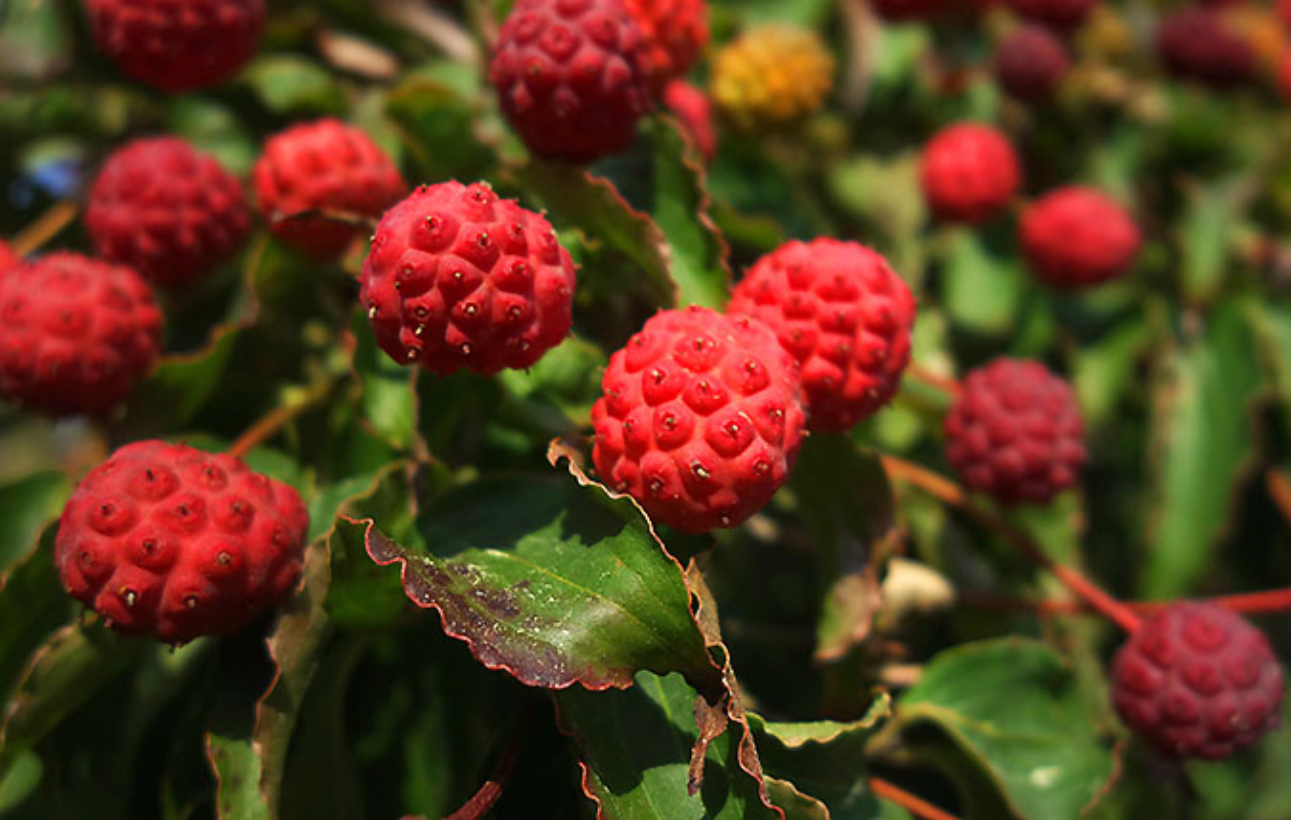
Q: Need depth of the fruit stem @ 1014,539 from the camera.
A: Roughly 0.210 metres.
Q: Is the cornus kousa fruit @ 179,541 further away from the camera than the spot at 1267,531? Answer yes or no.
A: No
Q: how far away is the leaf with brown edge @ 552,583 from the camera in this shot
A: Estimated at 0.160 metres.
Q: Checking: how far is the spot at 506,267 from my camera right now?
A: Approximately 0.154 metres.
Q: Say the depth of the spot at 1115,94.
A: Approximately 0.283 metres.
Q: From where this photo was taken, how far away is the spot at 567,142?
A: I'd estimate 0.180 metres.
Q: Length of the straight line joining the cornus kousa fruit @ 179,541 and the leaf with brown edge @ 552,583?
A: That's roughly 0.036 metres.
